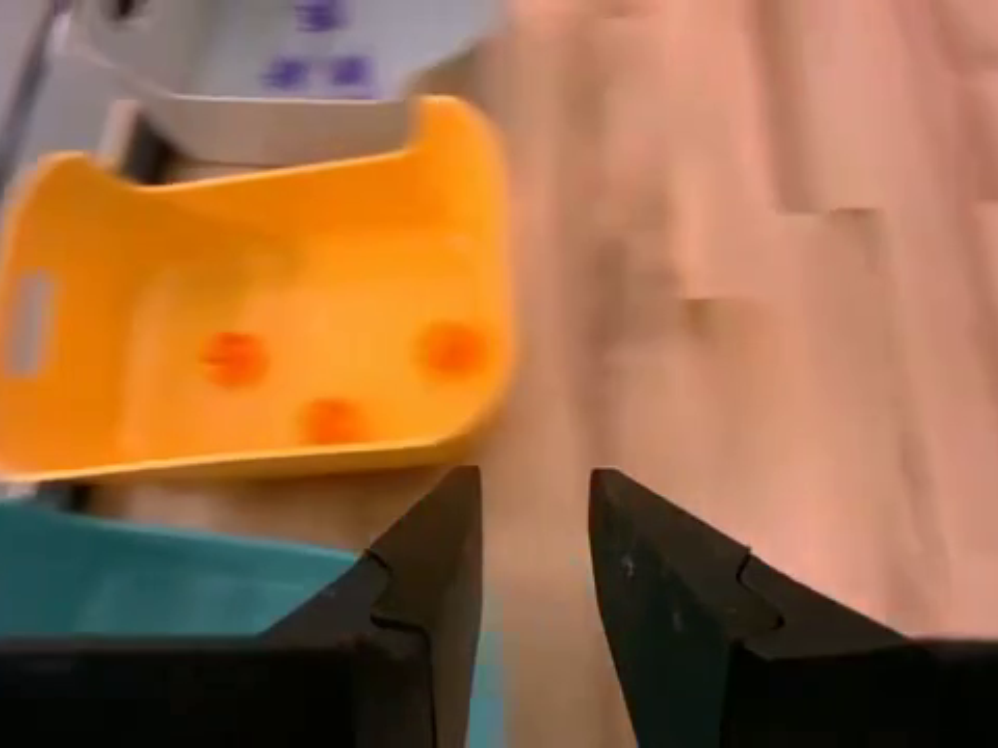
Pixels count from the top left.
Is the orange bin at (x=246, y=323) rightward of where the gripper currently is?

no

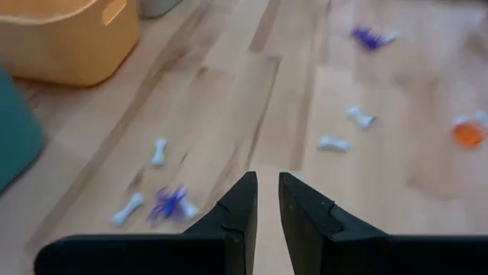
Is the teal bin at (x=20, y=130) rightward of where the gripper currently is?

no

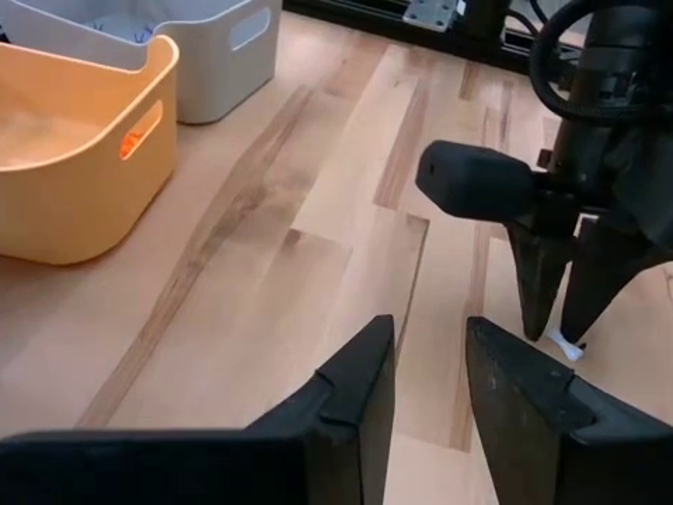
Is the orange bin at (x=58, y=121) rightward of where the gripper currently is?

no

